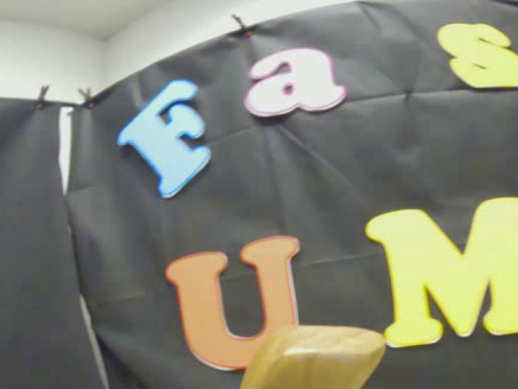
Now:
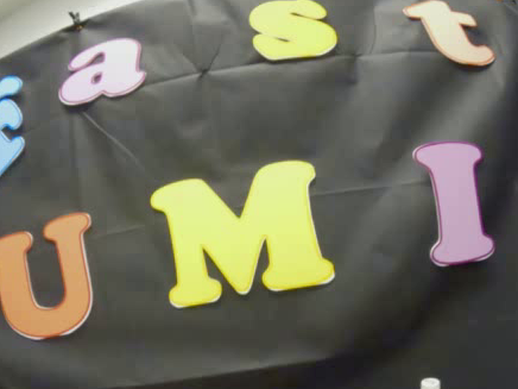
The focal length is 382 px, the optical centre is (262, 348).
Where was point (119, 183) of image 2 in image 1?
[329, 207]
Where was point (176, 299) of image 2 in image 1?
[393, 338]
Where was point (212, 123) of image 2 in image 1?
[426, 149]
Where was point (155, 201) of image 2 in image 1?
[371, 230]
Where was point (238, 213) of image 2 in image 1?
[461, 250]
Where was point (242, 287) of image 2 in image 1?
[464, 329]
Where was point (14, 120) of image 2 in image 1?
[194, 128]
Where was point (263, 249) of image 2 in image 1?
[487, 290]
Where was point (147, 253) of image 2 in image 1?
[362, 287]
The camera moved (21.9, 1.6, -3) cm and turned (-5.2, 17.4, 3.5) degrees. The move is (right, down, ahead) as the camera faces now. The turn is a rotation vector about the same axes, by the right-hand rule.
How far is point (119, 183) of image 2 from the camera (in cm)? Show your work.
In image 1: (329, 207)
Lens distortion: too large to triangulate
Estimated depth ≈ 74.1 cm
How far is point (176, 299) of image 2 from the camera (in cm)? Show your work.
In image 1: (393, 338)
Lens distortion: too large to triangulate
Estimated depth ≈ 81.9 cm
